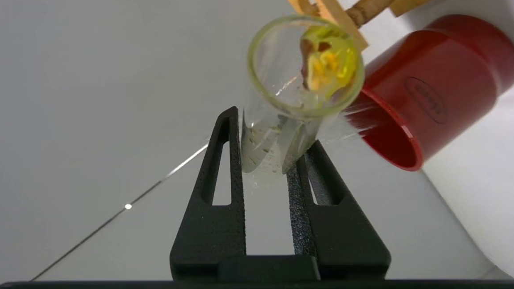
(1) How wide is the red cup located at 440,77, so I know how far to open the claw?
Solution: 72 mm
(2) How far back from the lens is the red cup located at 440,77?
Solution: 177 mm
